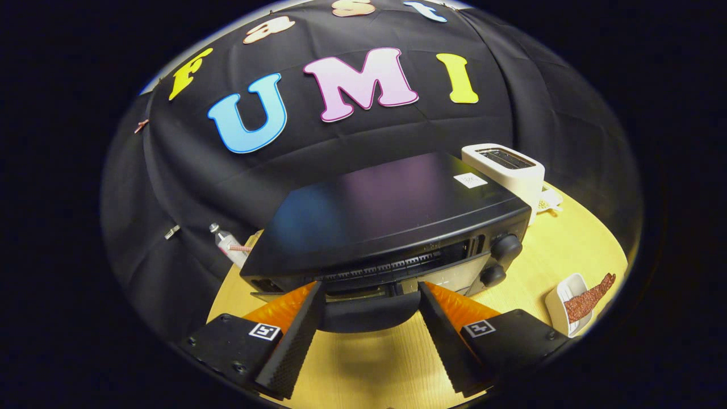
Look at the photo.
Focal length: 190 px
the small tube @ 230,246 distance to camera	15.1 inches
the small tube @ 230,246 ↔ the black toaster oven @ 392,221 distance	17.9 inches
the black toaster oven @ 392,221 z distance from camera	6.8 inches
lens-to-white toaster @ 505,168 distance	10.7 inches
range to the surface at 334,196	10.1 inches
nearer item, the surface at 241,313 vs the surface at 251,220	The surface at 241,313
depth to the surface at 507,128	25.8 inches
